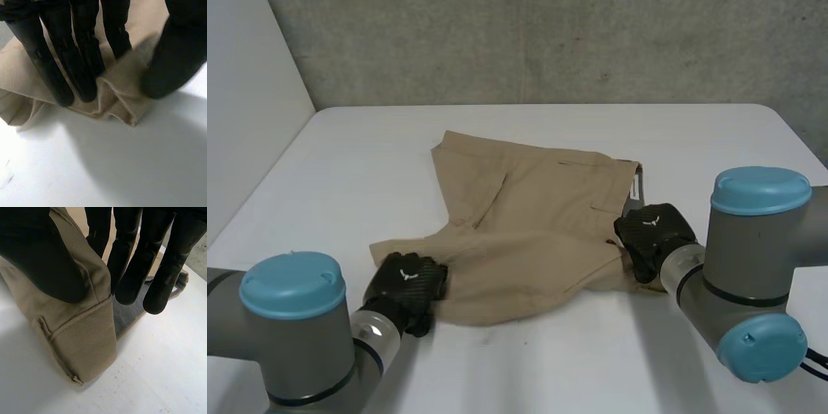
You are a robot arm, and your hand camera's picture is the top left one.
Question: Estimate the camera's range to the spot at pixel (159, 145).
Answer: Around 11.5 centimetres.

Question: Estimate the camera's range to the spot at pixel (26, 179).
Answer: Around 13.3 centimetres.

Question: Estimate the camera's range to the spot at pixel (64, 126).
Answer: Around 15.8 centimetres.

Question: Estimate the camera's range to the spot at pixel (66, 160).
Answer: Around 12.9 centimetres.

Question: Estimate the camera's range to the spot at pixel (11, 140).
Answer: Around 18.0 centimetres.

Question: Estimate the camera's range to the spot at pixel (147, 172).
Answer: Around 10.6 centimetres.

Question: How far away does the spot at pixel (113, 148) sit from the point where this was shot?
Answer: Around 12.5 centimetres.

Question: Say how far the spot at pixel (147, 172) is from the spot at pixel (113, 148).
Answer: Around 2.9 centimetres.

